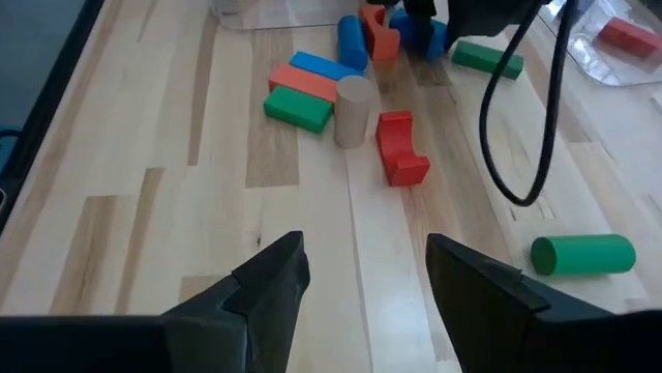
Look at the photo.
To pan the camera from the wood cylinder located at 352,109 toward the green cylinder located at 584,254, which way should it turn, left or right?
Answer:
Right.
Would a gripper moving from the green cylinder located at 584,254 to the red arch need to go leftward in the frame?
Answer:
Yes.
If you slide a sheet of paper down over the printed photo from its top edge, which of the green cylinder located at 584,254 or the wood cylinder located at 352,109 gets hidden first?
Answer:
The wood cylinder.
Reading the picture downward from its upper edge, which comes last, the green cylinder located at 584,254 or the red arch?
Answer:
The green cylinder.
